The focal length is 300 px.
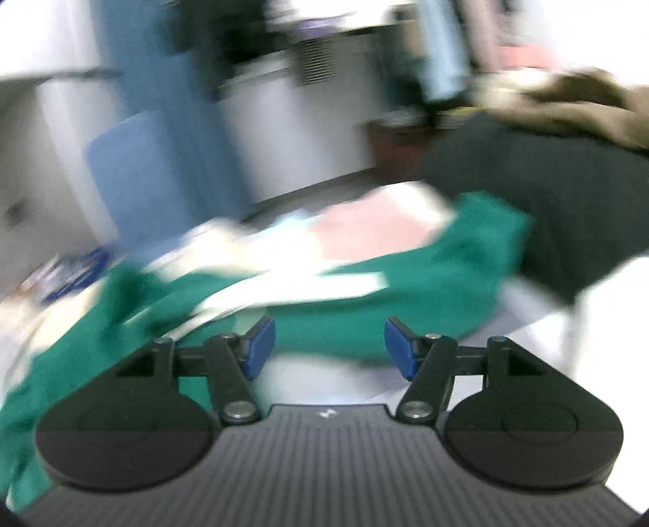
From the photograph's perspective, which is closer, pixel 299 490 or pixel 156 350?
pixel 299 490

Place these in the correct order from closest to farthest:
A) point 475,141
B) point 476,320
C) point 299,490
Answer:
point 299,490
point 476,320
point 475,141

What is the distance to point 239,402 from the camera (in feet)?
0.194

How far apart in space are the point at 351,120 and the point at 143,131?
1350 millimetres

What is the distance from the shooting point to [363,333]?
270mm

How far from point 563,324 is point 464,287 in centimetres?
12.0

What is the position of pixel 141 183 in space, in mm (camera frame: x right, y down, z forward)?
(-726, -287, 987)

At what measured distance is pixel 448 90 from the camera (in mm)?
1023

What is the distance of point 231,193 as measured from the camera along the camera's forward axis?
5.854 ft

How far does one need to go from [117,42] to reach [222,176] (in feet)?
3.894

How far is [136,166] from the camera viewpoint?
955 millimetres

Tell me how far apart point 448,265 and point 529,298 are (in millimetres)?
103

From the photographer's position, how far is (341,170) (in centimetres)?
204.8

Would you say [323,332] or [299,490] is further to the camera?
[323,332]

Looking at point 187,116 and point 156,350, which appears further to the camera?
point 187,116

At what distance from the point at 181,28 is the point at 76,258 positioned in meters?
1.173

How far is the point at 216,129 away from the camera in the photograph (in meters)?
1.613

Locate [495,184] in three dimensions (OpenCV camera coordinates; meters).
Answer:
(0.219, -0.096, 0.348)

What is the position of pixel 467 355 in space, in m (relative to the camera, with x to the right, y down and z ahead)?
(0.043, 0.031, 0.084)

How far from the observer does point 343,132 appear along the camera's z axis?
6.261 feet

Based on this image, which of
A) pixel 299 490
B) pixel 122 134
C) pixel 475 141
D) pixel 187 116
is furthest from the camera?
pixel 187 116

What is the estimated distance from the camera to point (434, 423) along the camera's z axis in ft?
0.178

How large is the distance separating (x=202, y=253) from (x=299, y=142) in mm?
1595
